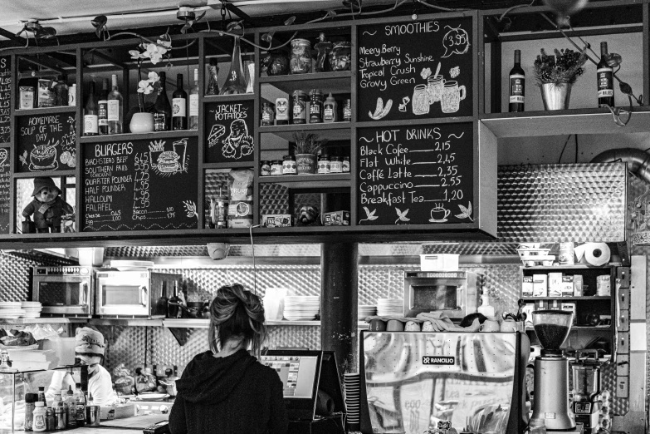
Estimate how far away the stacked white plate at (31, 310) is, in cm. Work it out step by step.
Edge pixels: (21, 307), (42, 307)
Physical span ≈ 20.2 cm
Apparent span = 42 − 21 = 21 px
Focal length ≈ 820 px
Distance from the camera = focal length × physical span ÷ apparent span = 820 × 20.2 ÷ 21 = 788.8 cm
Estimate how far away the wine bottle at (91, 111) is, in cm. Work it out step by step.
Edge pixels: (90, 81), (90, 135)
Physical span ≈ 35.4 cm
Apparent span = 135 − 81 = 54 px
Distance from the camera = focal length × physical span ÷ apparent span = 820 × 35.4 ÷ 54 = 537.6 cm
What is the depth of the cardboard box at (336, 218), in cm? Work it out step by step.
Edge pixels: (322, 218), (350, 218)
Physical span ≈ 15.8 cm
Apparent span = 350 − 322 = 28 px
Distance from the camera = focal length × physical span ÷ apparent span = 820 × 15.8 ÷ 28 = 462.7 cm
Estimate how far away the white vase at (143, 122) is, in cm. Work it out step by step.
Edge pixels: (129, 124), (153, 124)
Physical span ≈ 15.7 cm
Apparent span = 153 − 129 = 24 px
Distance from the camera = focal length × physical span ÷ apparent span = 820 × 15.7 ÷ 24 = 536.4 cm
